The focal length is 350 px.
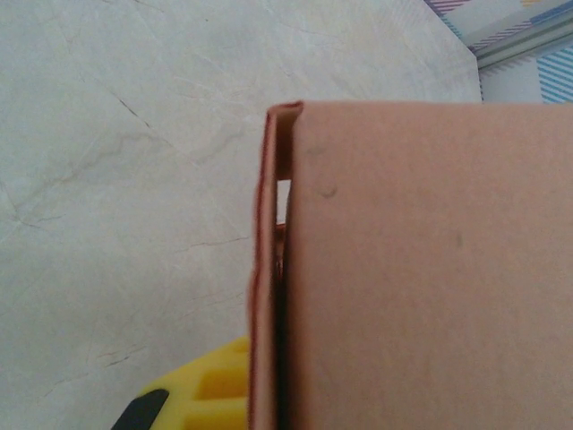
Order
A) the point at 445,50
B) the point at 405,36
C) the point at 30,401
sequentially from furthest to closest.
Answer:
the point at 445,50
the point at 405,36
the point at 30,401

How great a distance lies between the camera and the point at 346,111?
2.45 inches

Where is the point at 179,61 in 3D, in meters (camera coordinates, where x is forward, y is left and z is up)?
(0.190, 0.056, 0.084)

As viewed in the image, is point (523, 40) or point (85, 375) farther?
point (523, 40)

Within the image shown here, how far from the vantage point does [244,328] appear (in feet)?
0.655

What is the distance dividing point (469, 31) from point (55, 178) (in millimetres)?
664

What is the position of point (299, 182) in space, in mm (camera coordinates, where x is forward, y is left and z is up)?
(57, -3, 6)

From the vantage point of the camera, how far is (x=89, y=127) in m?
0.154

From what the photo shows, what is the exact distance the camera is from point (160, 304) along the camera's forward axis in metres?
0.167

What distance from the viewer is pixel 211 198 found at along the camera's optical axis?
0.638ft

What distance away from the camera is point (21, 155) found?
0.136 m

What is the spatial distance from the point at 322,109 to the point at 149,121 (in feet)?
0.447

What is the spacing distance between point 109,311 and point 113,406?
40 millimetres

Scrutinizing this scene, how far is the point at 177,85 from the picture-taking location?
188 millimetres

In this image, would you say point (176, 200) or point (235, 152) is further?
point (235, 152)

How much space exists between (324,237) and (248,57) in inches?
8.06

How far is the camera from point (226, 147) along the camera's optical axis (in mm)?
206
